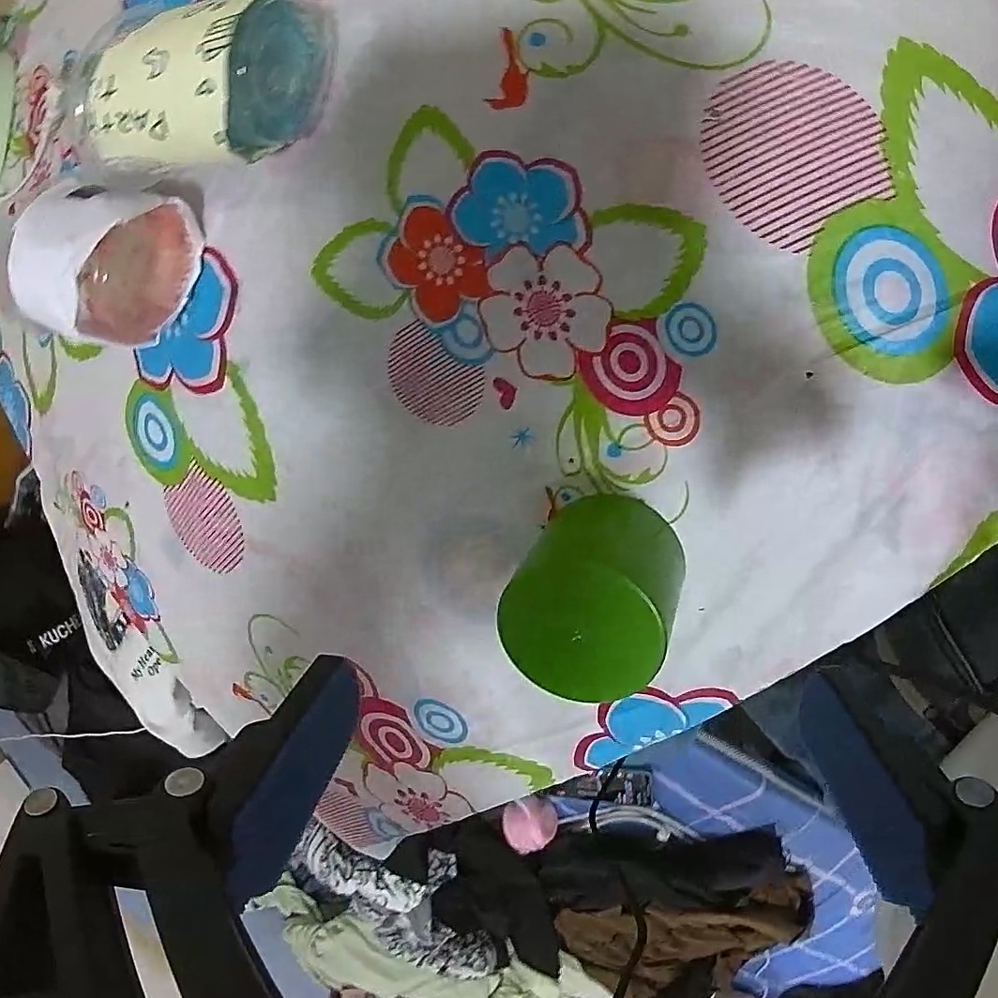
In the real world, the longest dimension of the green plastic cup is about 6.5 cm.
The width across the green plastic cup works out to 4.6 cm.
